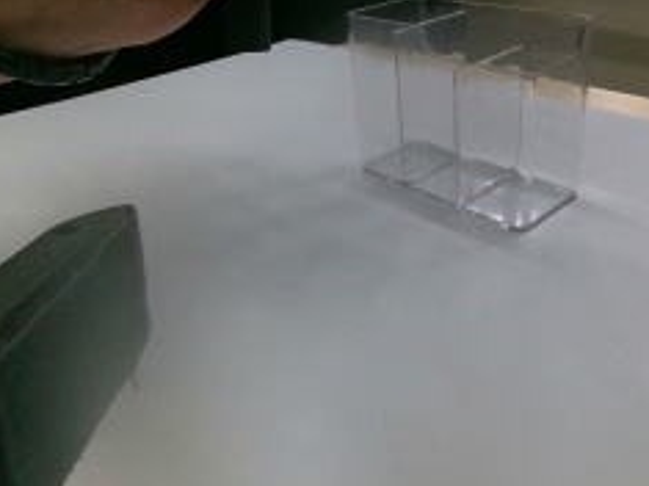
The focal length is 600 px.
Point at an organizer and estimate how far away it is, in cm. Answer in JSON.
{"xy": [473, 111], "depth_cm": 29.9}
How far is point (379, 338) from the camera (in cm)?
24.8
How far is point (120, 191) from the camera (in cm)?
38.9
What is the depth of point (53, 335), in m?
0.063
